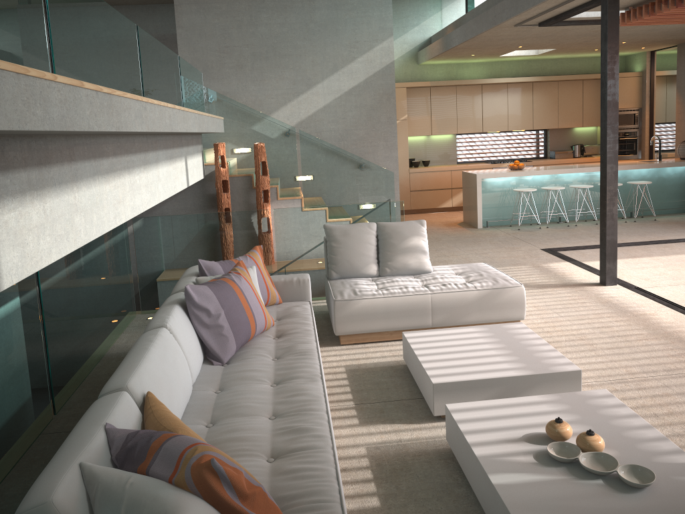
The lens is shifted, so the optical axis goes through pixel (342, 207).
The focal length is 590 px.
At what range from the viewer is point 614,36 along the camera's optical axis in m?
5.75

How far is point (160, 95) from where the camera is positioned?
486cm

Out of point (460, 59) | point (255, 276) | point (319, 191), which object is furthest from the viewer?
point (460, 59)

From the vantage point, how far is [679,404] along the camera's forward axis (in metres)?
3.53

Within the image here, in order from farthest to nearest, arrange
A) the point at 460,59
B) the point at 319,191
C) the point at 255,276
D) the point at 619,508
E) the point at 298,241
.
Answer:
1. the point at 460,59
2. the point at 319,191
3. the point at 298,241
4. the point at 255,276
5. the point at 619,508

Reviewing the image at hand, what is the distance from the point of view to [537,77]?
38.1ft

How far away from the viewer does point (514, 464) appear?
2.57 meters

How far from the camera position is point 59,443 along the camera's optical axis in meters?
3.45

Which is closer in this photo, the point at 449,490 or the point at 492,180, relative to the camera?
the point at 449,490

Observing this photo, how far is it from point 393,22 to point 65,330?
9462 mm

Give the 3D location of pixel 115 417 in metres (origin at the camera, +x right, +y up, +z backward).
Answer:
(-0.82, -0.75, -2.12)

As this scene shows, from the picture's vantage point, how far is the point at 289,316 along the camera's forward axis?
14.2ft

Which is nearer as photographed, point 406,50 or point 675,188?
point 675,188

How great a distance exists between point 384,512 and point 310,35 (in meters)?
7.62

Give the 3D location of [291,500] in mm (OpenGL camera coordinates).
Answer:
(-184, -1070, -2156)

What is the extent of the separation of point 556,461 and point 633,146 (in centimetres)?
1091

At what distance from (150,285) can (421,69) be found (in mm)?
7883

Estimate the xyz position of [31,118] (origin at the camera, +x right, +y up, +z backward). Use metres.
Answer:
(-0.97, 0.28, -1.85)

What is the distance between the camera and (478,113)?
38.8 feet

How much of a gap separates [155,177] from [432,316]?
2.53 metres

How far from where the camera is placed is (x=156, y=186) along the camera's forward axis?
486 centimetres

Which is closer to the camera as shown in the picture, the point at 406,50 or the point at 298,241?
the point at 298,241

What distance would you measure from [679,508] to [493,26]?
6.49 m
